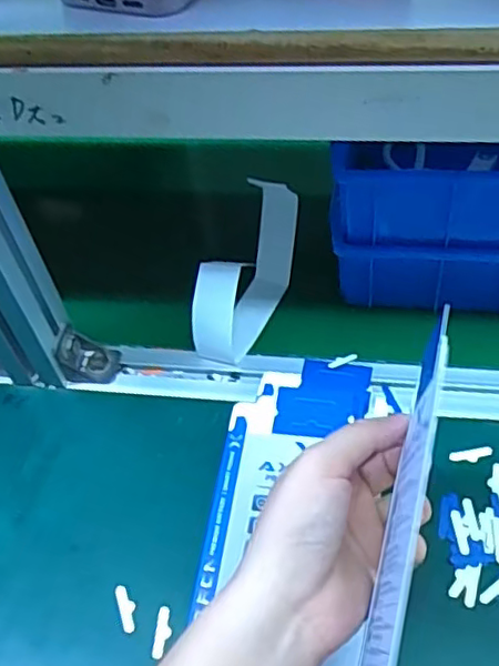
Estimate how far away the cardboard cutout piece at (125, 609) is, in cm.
37.8
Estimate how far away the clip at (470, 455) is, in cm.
42.0
